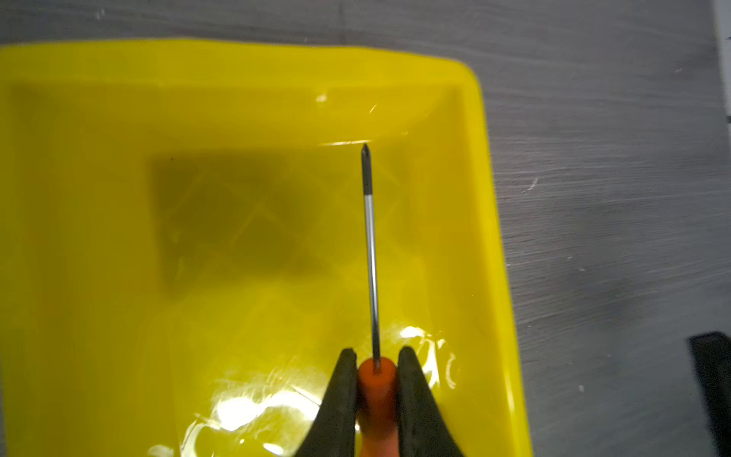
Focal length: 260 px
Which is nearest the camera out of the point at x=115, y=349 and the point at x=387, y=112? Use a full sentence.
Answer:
Between the point at x=115, y=349 and the point at x=387, y=112, the one more in the foreground is the point at x=115, y=349.
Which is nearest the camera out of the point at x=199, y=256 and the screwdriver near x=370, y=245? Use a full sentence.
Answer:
Between the point at x=199, y=256 and the screwdriver near x=370, y=245, the one more in the foreground is the screwdriver near x=370, y=245.
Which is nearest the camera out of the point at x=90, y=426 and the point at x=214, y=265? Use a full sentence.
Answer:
Between the point at x=90, y=426 and the point at x=214, y=265, the one more in the foreground is the point at x=90, y=426.
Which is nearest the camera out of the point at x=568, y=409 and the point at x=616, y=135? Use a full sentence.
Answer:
Between the point at x=568, y=409 and the point at x=616, y=135, the one more in the foreground is the point at x=568, y=409.
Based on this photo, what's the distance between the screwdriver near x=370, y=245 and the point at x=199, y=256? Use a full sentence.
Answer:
The estimated distance from the point at x=199, y=256 to the screwdriver near x=370, y=245 is 4.6 inches.
